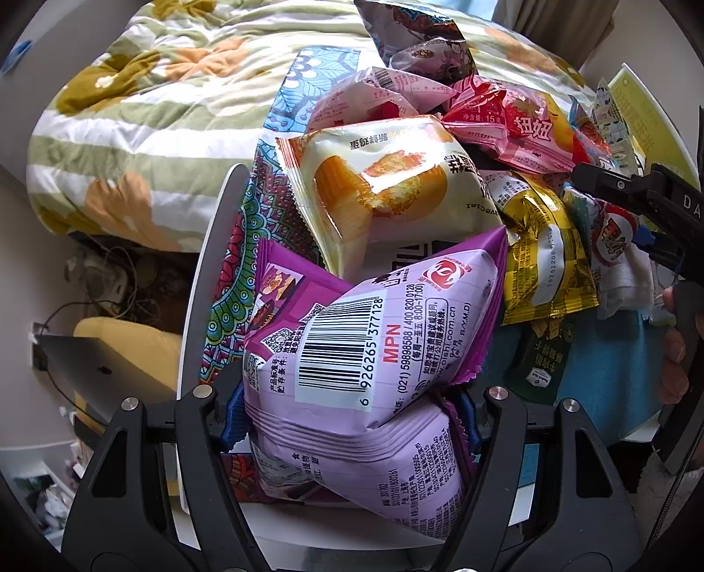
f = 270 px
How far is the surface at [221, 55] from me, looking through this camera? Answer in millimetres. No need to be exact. 500 millimetres.
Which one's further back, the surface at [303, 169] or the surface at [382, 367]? The surface at [303, 169].
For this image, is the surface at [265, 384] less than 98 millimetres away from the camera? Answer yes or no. Yes.
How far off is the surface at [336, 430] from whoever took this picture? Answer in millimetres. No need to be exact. 62 millimetres.
